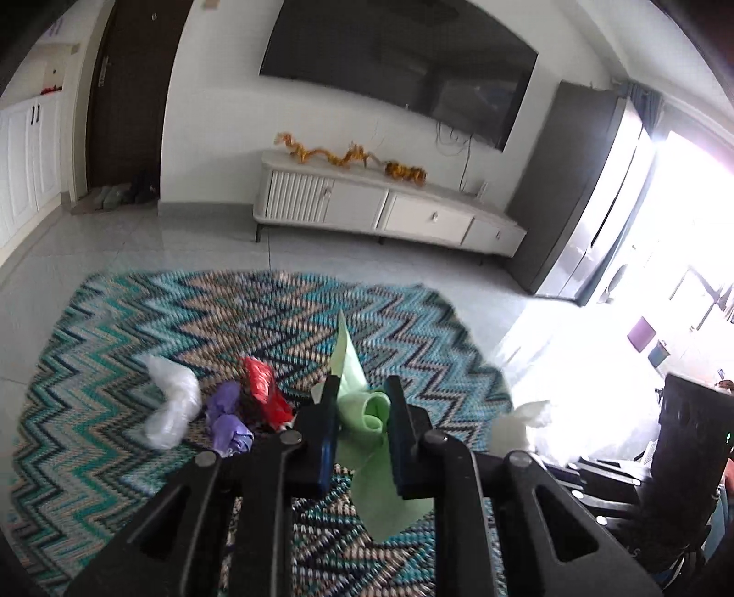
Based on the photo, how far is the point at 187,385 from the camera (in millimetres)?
195

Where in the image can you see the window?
(688, 257)

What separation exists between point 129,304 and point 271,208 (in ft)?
3.494

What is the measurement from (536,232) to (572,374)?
1.061 meters

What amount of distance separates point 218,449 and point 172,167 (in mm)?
1580

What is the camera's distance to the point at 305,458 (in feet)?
0.243

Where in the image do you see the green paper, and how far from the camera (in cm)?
(367,413), 11.2 cm

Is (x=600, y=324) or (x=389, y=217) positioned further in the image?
(x=600, y=324)

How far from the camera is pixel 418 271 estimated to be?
153.7cm

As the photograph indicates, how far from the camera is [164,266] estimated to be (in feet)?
3.207

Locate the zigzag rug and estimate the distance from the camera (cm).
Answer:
[138,322], 24.5 cm

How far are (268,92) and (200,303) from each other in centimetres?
130.8

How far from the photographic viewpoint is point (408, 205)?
4.648 ft

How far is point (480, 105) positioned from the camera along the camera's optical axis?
128.4 cm

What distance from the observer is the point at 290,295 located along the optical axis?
0.355m

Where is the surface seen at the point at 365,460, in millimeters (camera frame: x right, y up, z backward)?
(1, -63, -106)

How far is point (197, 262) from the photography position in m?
1.060

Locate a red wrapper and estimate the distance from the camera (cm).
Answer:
[264, 391], 21.4 cm

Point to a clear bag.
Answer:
(170, 404)

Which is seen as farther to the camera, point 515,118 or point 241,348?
point 515,118

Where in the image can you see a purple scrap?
[227, 418]

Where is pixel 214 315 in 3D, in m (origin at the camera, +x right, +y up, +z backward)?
(-0.169, -0.007, -0.292)
